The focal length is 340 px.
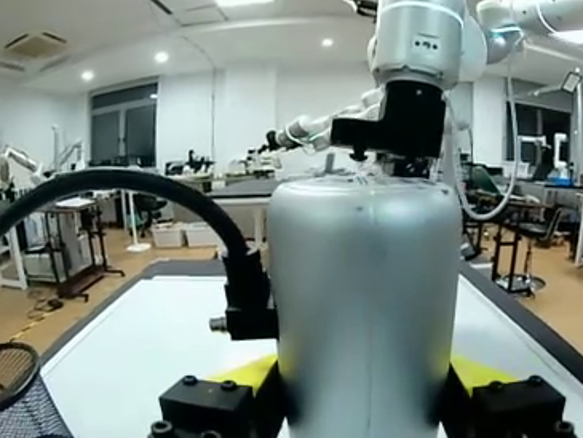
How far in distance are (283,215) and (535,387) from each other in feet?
0.271

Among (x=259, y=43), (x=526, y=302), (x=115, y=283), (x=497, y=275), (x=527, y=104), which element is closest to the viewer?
(x=526, y=302)

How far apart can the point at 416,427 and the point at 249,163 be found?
409.4 cm

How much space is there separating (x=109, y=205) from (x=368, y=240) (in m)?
6.105

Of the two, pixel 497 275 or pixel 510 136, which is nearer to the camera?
pixel 497 275

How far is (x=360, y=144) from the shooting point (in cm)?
32.5

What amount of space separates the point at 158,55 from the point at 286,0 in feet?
7.392

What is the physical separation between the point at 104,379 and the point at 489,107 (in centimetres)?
581.8

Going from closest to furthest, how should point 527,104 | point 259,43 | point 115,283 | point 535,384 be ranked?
1. point 535,384
2. point 115,283
3. point 259,43
4. point 527,104

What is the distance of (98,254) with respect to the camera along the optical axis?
11.056ft

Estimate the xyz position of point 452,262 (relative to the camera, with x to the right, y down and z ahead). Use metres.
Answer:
(0.042, 0.011, 0.080)

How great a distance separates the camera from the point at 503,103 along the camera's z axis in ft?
14.908

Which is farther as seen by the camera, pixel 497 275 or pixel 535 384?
pixel 497 275

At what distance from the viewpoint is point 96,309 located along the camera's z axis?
0.464m

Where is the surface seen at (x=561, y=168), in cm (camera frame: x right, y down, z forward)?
(345.0, -73.0, 333.6)

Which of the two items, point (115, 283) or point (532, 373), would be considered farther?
point (115, 283)

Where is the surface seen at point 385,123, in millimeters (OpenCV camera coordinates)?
(89, -95, 313)

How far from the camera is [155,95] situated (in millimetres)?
5276

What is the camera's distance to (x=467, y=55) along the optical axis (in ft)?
1.172

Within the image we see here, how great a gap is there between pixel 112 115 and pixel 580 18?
6580 millimetres

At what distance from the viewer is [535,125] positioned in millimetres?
4513

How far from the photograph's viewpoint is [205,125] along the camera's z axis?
5.207 m

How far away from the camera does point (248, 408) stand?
7.9 centimetres
